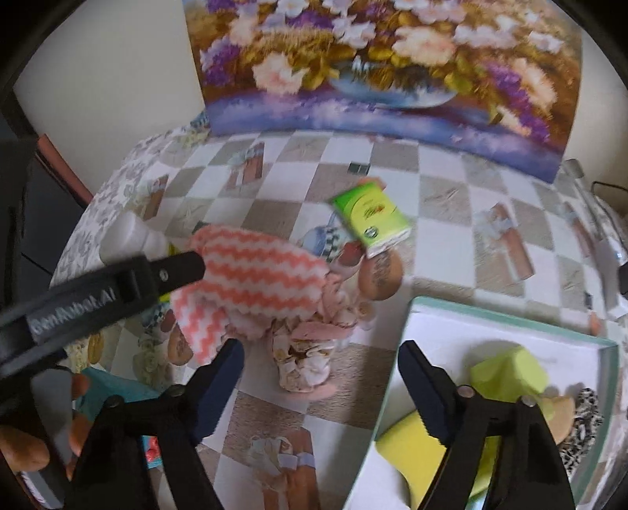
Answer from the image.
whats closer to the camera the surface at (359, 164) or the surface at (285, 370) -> the surface at (285, 370)
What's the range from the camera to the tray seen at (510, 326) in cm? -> 15.4 cm
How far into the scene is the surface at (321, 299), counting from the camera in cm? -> 17.6 cm
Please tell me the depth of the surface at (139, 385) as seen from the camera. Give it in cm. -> 16.3 cm
